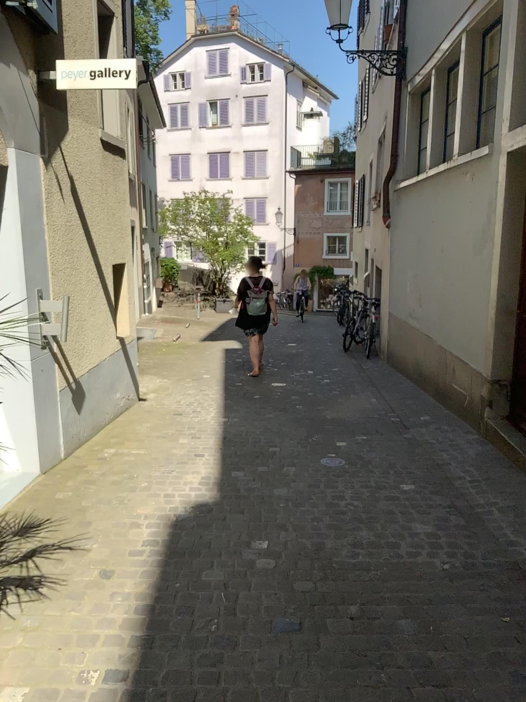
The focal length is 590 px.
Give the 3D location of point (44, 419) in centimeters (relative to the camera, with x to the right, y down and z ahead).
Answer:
(-155, 50, 412)

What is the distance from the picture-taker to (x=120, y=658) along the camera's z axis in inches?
87.4

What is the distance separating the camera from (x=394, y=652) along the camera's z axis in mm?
2266

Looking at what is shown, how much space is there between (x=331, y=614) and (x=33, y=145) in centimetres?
327

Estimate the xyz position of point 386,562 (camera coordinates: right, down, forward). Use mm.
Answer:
(615, 1073, 2955)

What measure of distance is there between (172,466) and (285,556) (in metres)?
1.55

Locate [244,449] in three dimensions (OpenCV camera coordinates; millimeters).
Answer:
(-164, 814, 4742)

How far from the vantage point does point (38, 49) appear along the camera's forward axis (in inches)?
157

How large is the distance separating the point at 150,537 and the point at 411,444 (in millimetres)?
2476

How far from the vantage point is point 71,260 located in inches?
178

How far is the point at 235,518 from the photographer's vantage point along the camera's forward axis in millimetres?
3439

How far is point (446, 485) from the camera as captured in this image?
12.9ft

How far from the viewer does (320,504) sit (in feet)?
12.0

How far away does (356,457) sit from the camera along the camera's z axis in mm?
4535

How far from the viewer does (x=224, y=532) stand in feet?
10.7

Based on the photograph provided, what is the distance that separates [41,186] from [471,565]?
11.4 feet

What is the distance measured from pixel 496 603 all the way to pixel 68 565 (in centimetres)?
201

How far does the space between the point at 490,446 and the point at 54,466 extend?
335cm
